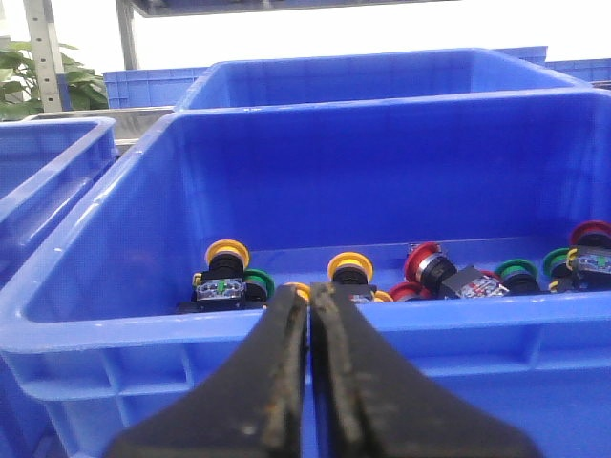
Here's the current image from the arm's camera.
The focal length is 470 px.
Q1. what is distance of point (433, 258) to the camera
(Unit: centimeters) Round it.
A1. 39

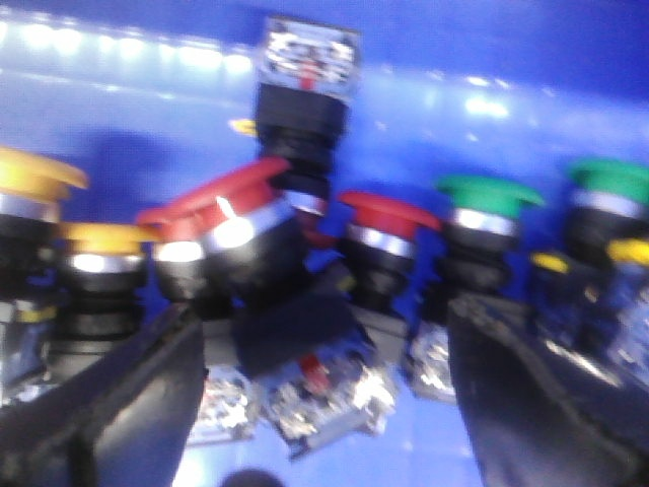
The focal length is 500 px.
Q2. what is distance of the tilted red button at (227, 198) to the camera
(Unit: centimeters) Round it.
A2. 14

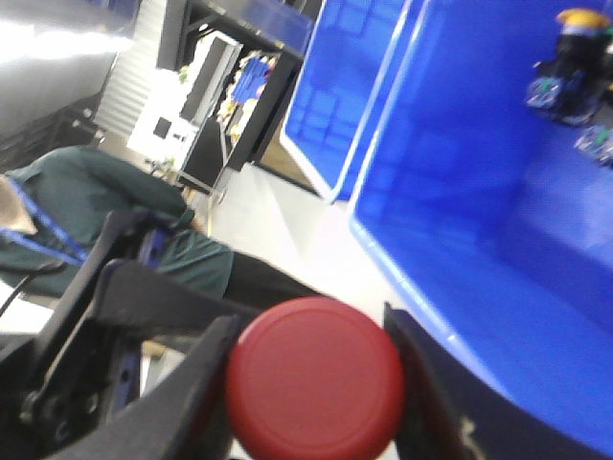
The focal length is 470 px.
Q3. what is distance of the yellow-capped button at (575, 19) to the camera
(Unit: centimeters) Round it.
A3. 37

